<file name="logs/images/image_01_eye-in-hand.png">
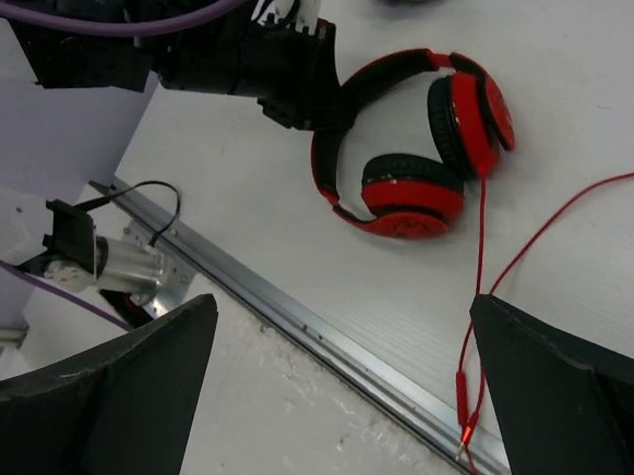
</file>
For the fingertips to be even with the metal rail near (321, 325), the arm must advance 0.139 metres.
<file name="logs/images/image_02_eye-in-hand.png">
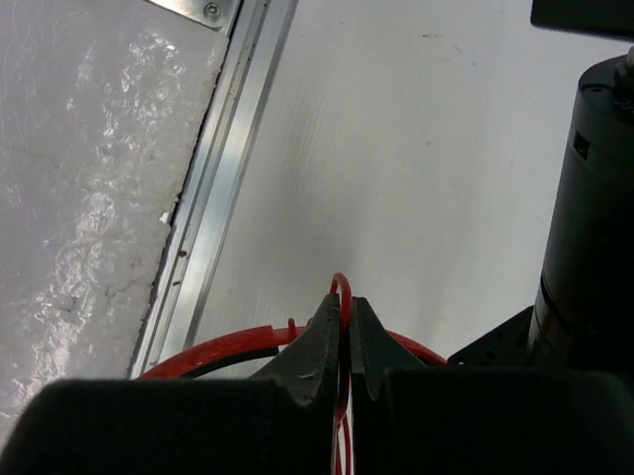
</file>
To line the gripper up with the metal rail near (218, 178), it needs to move 0.094 metres to the left.
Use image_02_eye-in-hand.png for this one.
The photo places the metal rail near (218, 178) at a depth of 0.324 metres.
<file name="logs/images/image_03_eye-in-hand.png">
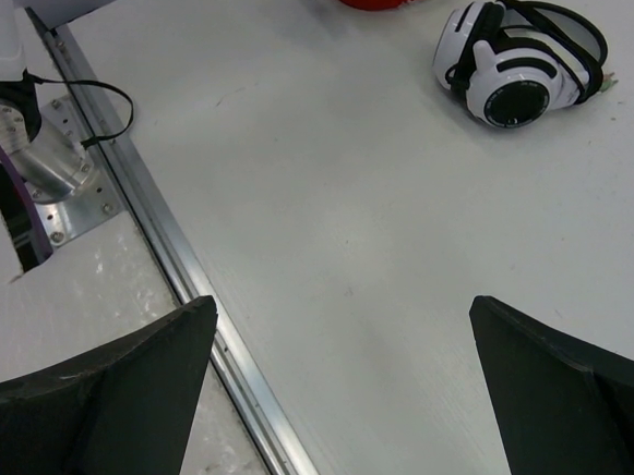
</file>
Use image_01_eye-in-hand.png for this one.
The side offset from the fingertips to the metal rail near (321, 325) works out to 0.024 metres to the left.
